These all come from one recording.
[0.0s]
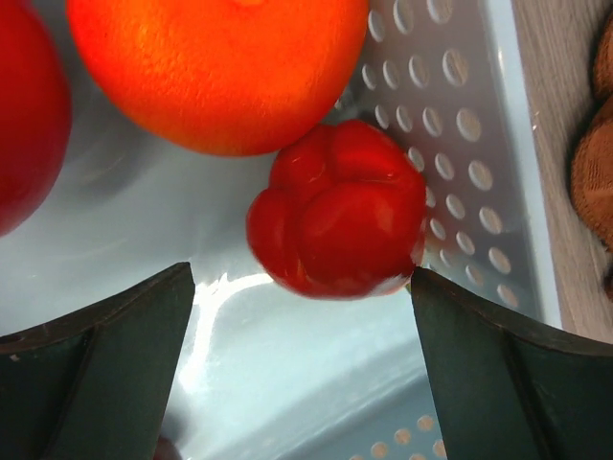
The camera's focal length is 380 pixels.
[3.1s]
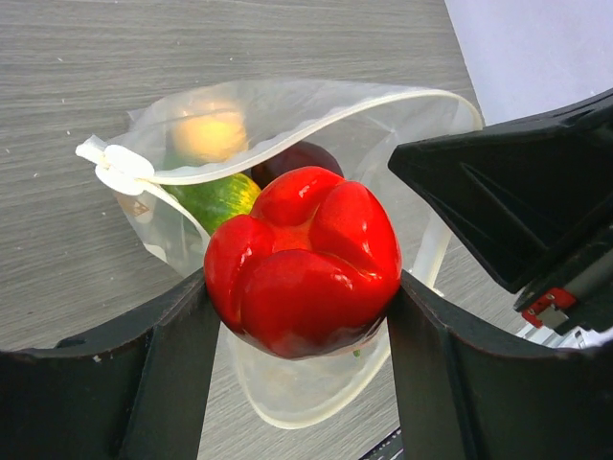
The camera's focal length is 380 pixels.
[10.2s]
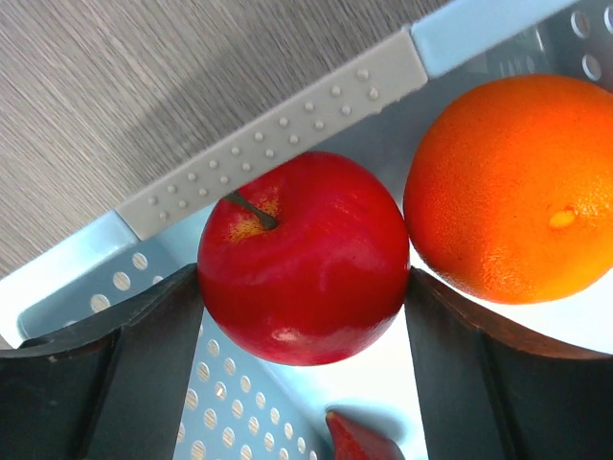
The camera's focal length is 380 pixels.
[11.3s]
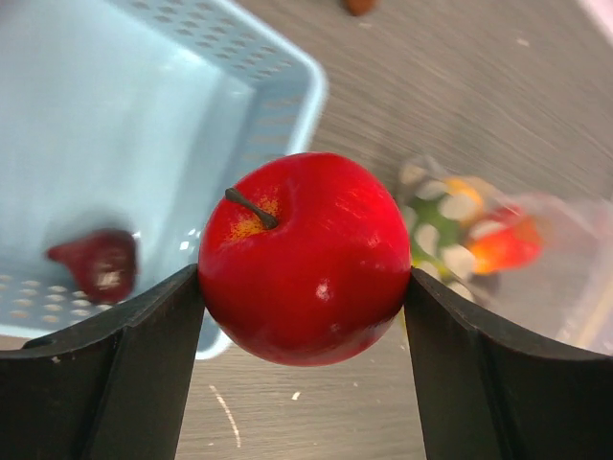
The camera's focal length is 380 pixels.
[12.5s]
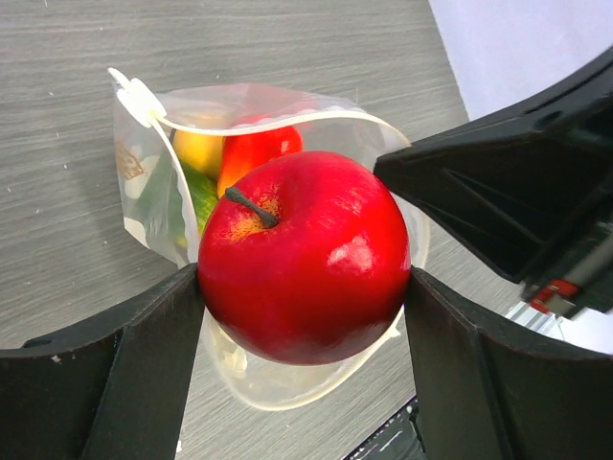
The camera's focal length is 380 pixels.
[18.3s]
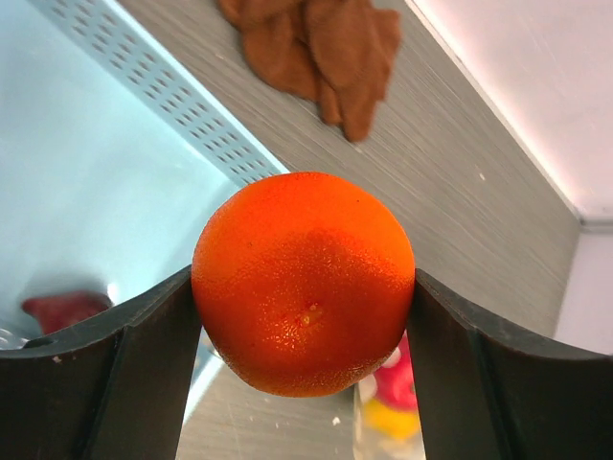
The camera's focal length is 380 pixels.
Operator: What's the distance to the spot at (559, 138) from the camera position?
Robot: approximately 64 cm
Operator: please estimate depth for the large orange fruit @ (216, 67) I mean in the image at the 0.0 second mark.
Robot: approximately 9 cm
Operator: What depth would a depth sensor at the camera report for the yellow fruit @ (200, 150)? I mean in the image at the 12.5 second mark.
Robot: approximately 32 cm
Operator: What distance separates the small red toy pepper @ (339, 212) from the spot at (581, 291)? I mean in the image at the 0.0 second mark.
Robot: approximately 20 cm
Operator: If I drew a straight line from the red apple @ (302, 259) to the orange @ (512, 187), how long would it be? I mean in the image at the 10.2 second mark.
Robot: approximately 7 cm
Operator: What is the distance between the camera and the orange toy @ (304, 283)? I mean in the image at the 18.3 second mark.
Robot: approximately 11 cm
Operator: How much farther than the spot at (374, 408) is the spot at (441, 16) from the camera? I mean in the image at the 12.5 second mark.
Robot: approximately 19 cm
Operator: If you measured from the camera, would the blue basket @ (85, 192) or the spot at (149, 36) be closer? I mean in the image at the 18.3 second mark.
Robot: the spot at (149, 36)
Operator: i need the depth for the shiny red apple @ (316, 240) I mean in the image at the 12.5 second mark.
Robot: approximately 11 cm
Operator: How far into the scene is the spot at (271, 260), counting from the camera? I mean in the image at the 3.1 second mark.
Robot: approximately 11 cm
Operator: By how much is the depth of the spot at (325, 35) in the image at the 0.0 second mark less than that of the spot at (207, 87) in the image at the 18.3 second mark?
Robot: 25 cm
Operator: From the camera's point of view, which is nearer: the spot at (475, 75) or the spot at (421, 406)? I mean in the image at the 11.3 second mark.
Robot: the spot at (421, 406)
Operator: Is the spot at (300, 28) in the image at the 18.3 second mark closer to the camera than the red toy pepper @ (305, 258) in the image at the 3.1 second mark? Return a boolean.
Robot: false
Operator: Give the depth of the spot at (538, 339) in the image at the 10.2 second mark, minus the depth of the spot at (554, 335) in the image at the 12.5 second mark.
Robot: -60 cm
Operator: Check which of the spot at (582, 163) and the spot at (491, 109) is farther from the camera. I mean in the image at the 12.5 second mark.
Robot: the spot at (491, 109)
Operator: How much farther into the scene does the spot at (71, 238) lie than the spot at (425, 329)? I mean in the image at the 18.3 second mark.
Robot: approximately 17 cm
